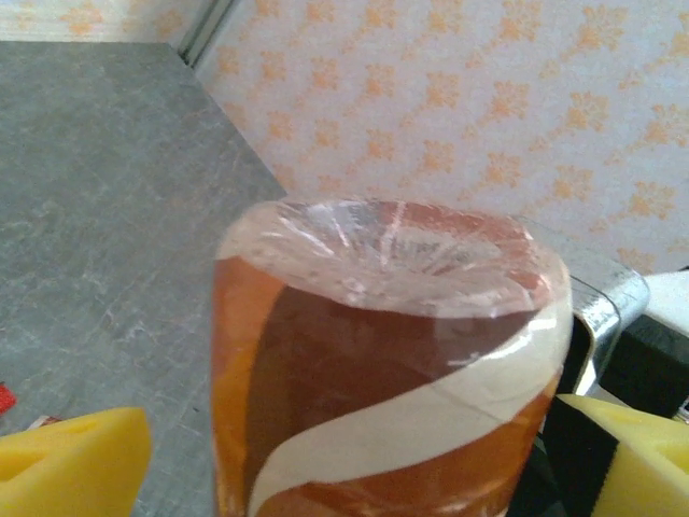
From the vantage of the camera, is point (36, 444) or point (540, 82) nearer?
point (36, 444)

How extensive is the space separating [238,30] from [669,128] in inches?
24.99

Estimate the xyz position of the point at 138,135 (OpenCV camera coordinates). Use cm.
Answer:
(-26.8, -16.6, 56.1)

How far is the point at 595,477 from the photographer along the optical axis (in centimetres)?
7.5

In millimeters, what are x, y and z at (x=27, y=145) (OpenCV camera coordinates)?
(-336, -122, 451)

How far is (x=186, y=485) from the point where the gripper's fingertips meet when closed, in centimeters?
38.0

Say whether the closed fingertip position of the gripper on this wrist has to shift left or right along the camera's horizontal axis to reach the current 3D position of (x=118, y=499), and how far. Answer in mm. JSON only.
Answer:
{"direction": "left", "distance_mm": 45}

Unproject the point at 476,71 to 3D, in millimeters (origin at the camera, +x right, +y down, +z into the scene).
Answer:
(185, -253, 568)

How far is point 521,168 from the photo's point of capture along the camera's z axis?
1.944 feet

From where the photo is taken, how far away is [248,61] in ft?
2.339

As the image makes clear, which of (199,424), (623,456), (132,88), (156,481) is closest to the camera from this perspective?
(623,456)

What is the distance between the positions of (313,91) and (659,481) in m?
0.699

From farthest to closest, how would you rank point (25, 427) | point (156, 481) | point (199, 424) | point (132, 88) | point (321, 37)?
1. point (321, 37)
2. point (132, 88)
3. point (199, 424)
4. point (156, 481)
5. point (25, 427)

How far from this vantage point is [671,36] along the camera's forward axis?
0.467 metres

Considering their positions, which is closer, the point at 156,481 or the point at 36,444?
the point at 36,444

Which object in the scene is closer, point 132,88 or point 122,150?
point 122,150

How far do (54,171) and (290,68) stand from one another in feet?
1.275

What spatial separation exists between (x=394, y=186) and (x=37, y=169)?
0.478 m

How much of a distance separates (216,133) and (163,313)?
13.01 inches

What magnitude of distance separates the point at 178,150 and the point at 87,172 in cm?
13.9

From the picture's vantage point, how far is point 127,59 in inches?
24.15

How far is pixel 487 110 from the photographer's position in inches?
22.93

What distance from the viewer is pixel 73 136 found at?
1.624ft

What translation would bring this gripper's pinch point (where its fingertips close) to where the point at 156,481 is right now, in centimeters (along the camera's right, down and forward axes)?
(-16.7, 16.7, 28.8)

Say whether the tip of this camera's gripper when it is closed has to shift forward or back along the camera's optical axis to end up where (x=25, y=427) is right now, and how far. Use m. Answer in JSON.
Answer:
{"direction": "forward", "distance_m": 0.246}

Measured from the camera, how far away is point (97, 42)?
0.591 metres

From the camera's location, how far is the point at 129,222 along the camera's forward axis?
0.490m
